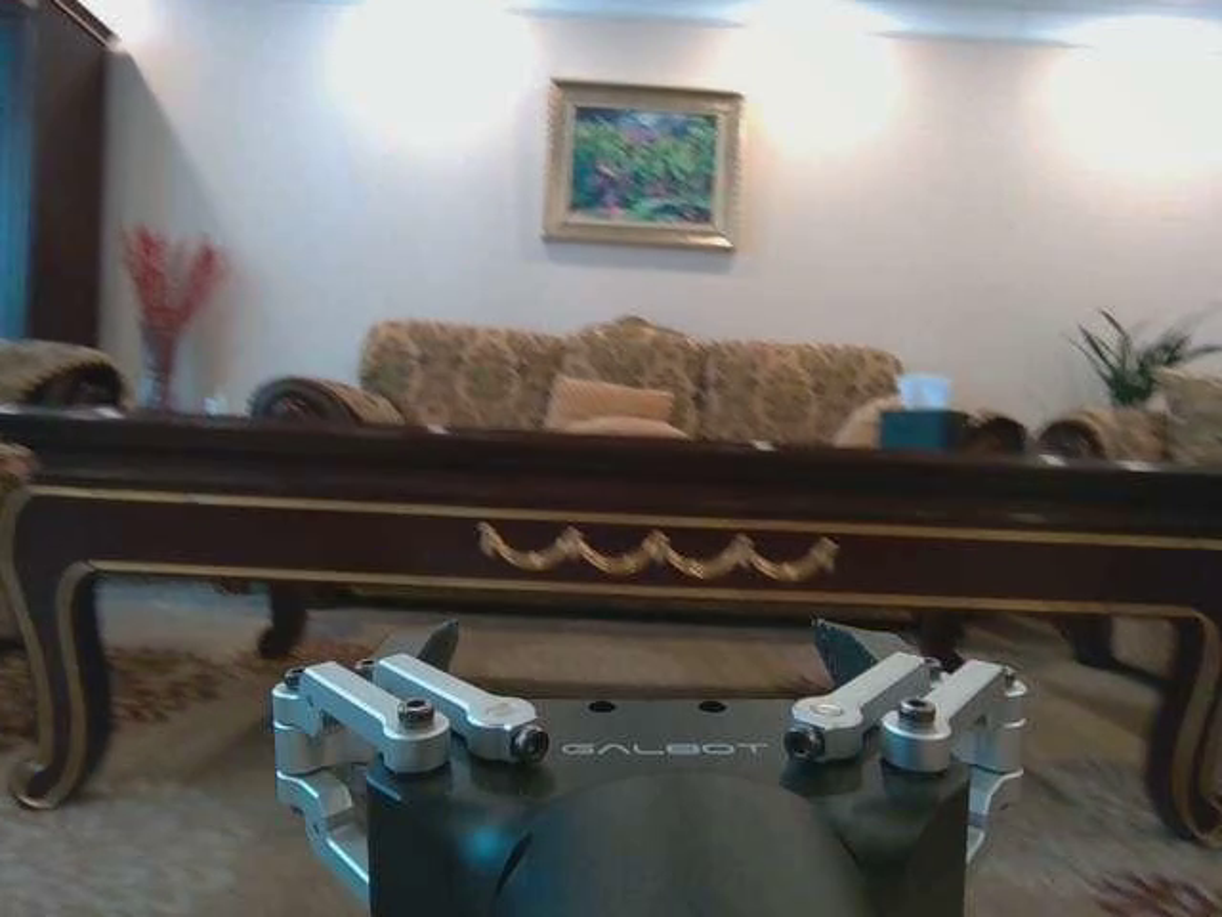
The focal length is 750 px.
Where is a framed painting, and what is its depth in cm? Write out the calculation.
Pixel: (642, 163)
Edges: (551, 159), (740, 170)
Span in pixels = sqrt((740 - 551)**2 + (170 - 159)**2) = 189 px
True span ~ 78.2 cm
Depth = focal length * true span / span in pixels = 750 * 78.2 / 189 = 310.3 cm
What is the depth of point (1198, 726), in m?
0.998
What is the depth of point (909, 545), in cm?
97.3
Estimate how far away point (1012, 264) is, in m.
3.116
